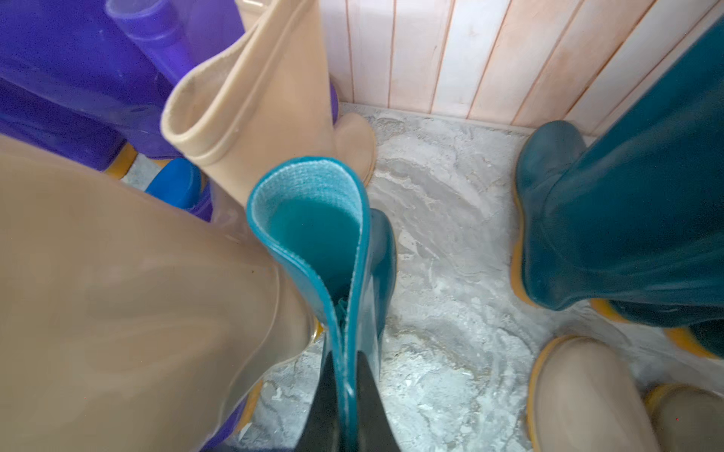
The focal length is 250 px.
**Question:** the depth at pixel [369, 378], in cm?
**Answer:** Around 7.6 centimetres

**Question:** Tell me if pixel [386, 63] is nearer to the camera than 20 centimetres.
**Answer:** No

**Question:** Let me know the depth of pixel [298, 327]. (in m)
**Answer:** Around 0.245 metres

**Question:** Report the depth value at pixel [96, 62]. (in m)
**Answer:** Around 0.296 metres

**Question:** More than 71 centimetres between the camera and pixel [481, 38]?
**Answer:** No

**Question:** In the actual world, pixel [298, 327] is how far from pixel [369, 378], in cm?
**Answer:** Around 18.4 centimetres

